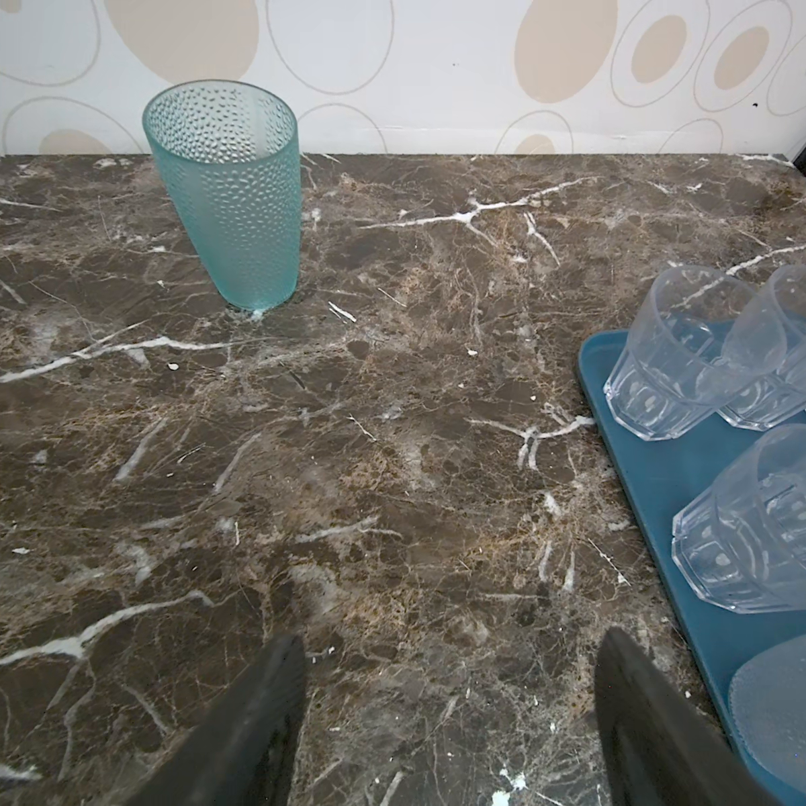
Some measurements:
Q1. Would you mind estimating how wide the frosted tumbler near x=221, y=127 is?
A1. around 73 mm

